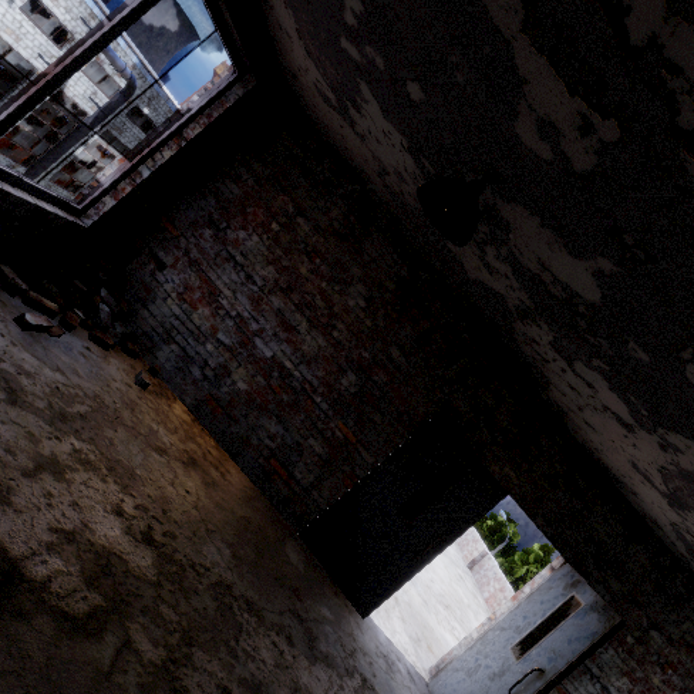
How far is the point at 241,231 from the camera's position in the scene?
5.38m

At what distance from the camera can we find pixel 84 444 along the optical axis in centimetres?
342

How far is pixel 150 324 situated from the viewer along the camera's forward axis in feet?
17.8

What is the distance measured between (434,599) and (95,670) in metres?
7.14

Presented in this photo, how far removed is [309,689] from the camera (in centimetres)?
336

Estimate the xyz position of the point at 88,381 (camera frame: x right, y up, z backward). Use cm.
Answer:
(-222, -31, -410)

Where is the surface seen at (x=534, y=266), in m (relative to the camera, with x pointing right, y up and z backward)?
(1.25, 0.53, -2.98)

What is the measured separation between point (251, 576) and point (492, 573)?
11.4 meters

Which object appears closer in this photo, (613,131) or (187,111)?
(613,131)

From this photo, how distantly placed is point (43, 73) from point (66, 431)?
2491 mm

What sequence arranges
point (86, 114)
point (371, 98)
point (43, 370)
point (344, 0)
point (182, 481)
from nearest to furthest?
point (344, 0) < point (371, 98) < point (43, 370) < point (182, 481) < point (86, 114)

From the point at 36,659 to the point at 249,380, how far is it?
11.3 ft

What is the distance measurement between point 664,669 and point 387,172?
6461 millimetres

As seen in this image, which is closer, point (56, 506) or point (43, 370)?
point (56, 506)

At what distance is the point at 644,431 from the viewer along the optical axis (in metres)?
3.29

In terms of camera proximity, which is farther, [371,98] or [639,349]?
[371,98]

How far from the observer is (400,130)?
10.8ft

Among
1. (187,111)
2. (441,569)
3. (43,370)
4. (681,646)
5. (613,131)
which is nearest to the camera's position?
(613,131)

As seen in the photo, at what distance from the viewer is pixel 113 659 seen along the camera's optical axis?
91.7 inches

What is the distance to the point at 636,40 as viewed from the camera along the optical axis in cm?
134

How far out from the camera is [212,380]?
5.36 m

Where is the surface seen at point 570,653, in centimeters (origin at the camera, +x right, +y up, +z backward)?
(211, -289, -402)

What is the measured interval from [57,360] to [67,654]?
8.12 ft
